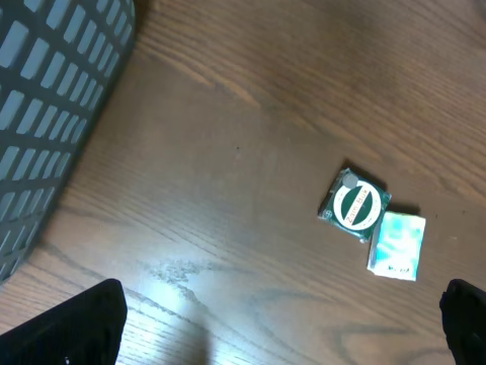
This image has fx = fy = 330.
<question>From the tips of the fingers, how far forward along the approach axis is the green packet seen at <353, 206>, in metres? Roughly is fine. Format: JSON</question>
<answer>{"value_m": 0.26}</answer>
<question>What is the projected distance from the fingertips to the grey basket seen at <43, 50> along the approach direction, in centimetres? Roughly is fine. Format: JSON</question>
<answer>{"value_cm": 16}</answer>
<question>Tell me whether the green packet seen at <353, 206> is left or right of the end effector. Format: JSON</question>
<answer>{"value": "right"}</answer>
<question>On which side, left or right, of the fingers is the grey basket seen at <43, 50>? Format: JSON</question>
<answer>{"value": "left"}</answer>
